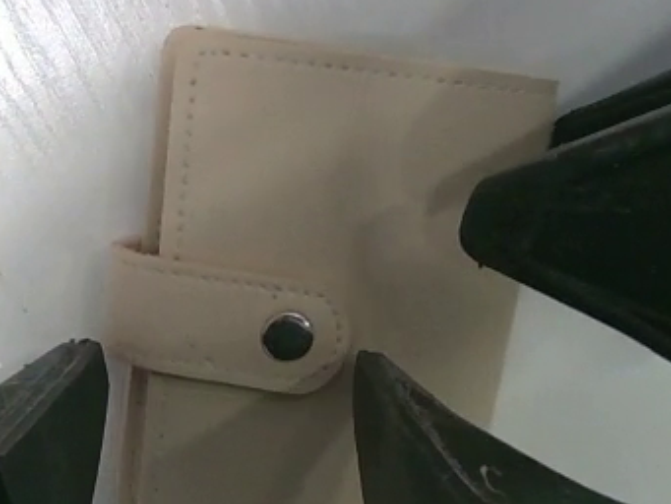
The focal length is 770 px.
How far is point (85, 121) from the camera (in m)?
0.153
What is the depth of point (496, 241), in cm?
11.9
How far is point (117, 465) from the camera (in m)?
0.168
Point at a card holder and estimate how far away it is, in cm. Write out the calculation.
Pixel: (317, 170)
Opposite edges: (110, 275), (504, 345)
Size in pixels = √((504 - 110)² + (345 - 275)²) = 400 px
Physical size ≈ 8.0 cm
Depth = focal length × physical size / size in pixels = 770 × 8.0 / 400 = 15.4 cm
